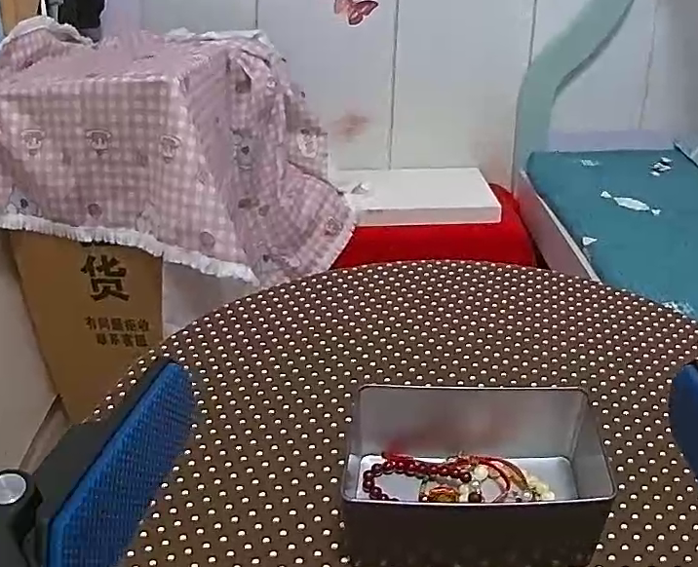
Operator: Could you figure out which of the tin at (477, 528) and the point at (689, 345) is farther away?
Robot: point at (689, 345)
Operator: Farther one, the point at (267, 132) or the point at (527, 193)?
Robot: point at (527, 193)
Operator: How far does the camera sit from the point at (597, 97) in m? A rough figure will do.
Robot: 1.6
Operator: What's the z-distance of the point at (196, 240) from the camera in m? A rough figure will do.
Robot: 1.0
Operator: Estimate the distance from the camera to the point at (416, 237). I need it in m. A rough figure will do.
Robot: 1.5
